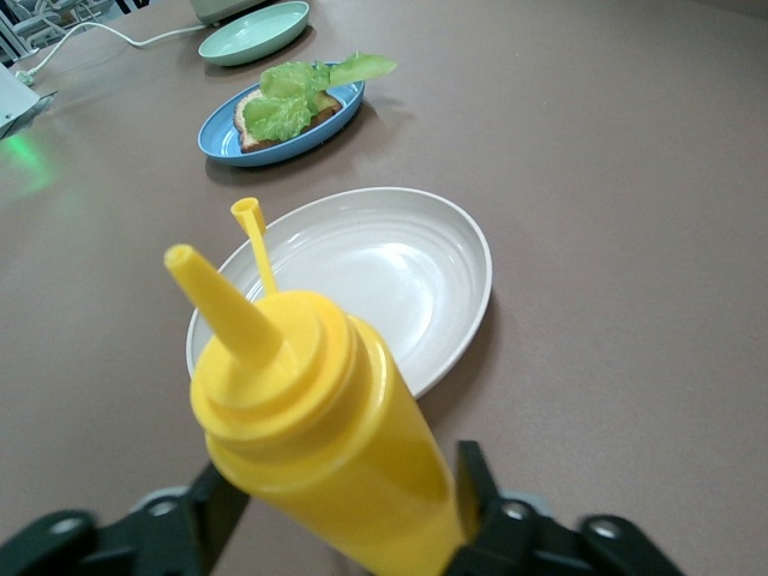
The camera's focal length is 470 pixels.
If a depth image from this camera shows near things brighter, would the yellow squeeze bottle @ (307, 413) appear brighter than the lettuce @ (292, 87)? yes
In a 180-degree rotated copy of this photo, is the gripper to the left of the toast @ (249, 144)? yes
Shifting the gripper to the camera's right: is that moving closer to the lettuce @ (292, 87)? no
